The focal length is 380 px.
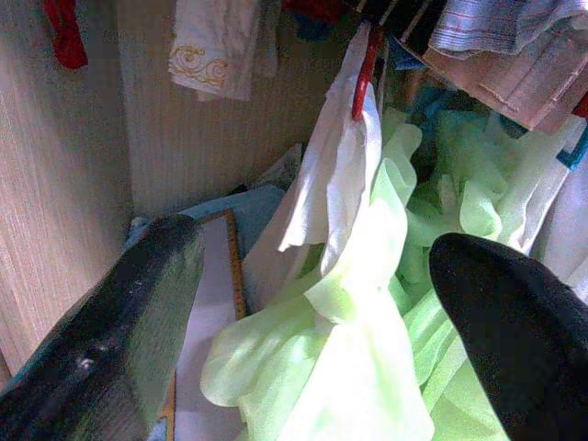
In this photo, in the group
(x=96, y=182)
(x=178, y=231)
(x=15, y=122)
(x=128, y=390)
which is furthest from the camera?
(x=96, y=182)

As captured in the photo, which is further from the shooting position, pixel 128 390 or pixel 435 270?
pixel 435 270

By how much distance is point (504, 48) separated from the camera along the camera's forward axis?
7.38 inches

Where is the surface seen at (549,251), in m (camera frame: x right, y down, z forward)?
(0.225, 0.028, 0.332)

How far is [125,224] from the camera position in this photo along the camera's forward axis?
566 mm

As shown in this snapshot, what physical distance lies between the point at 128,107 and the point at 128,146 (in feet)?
0.19

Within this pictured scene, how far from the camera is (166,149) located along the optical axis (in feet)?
1.84

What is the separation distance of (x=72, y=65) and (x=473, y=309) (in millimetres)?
398

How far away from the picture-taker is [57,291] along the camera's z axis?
361 millimetres

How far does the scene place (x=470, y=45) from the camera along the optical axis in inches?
7.41

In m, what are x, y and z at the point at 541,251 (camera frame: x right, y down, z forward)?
(0.223, 0.029, 0.340)

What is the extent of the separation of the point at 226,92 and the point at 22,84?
24.5cm

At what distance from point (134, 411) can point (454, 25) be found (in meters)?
0.20

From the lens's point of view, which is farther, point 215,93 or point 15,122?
point 215,93

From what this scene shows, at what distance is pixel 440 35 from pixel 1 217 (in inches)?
12.46

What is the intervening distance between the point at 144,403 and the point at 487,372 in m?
0.07

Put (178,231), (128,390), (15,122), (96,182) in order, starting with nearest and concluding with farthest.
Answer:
1. (128,390)
2. (178,231)
3. (15,122)
4. (96,182)

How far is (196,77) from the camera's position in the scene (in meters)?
0.47

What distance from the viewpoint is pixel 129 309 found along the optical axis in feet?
0.20

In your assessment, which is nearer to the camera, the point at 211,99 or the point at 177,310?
the point at 177,310

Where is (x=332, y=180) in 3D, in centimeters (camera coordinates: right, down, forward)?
(2.4, -2.7, 26.3)

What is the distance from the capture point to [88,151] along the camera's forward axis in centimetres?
40.1

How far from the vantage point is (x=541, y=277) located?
7.0 cm
